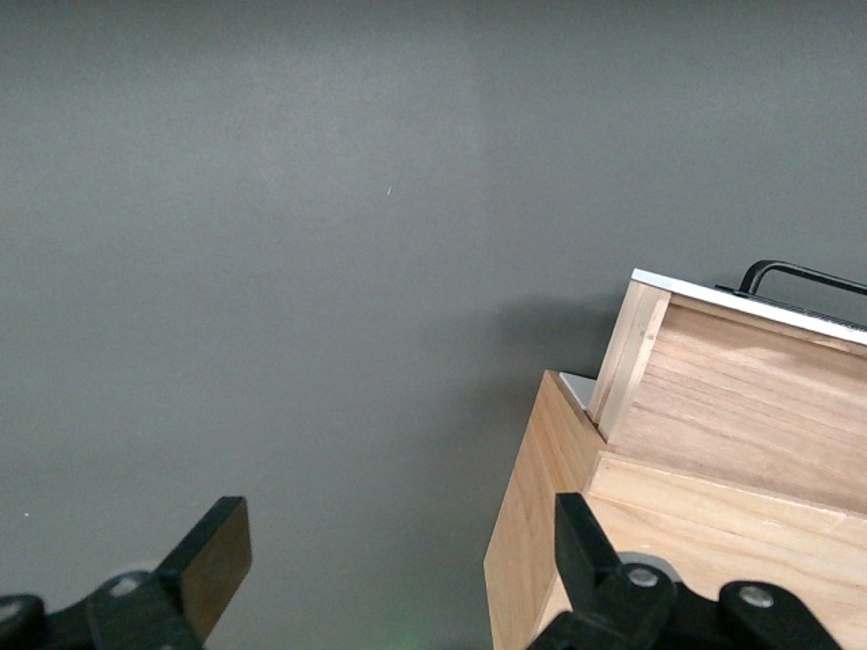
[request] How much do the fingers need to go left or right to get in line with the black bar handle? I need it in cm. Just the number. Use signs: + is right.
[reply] 25.6
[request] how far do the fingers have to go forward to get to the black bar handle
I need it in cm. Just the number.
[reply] 24.7
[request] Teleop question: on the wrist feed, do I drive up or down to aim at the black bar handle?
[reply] up
